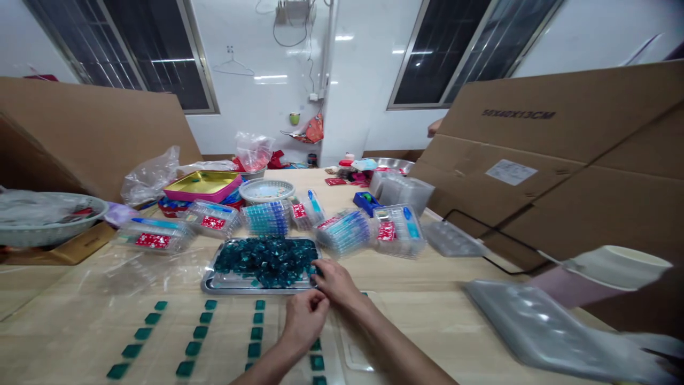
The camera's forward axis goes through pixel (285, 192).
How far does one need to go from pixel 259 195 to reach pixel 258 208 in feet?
0.606

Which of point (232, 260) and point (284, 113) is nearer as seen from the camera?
point (232, 260)

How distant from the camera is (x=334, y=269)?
14.02 inches

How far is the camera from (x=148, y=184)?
2.403 ft

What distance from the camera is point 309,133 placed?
5.485ft

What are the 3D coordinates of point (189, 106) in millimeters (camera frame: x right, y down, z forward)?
(-1045, -1241, 1817)

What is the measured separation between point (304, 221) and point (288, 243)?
0.103 m

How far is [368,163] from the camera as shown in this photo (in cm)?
88.8

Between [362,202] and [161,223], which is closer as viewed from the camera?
[161,223]

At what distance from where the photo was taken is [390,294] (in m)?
0.391

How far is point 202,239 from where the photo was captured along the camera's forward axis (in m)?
0.581

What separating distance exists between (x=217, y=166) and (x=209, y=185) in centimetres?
16.9

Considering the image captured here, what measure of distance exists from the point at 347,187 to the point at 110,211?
1.038 metres

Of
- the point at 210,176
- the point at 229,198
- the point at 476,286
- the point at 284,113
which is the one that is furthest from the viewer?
the point at 284,113

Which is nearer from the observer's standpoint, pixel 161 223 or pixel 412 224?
pixel 412 224

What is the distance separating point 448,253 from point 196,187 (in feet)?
3.462

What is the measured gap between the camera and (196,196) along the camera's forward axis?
65.3 cm

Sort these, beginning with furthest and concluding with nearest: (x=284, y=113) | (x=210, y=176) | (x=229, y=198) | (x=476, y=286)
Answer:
(x=284, y=113), (x=210, y=176), (x=229, y=198), (x=476, y=286)

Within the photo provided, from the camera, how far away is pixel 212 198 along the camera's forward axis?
2.101ft

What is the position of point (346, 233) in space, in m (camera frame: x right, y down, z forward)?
(0.169, 0.147, 0.457)

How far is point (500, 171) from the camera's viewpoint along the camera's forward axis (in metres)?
0.472

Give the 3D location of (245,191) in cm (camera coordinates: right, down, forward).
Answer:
(-17.3, -0.6, 73.4)

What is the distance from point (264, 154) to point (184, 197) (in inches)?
20.25
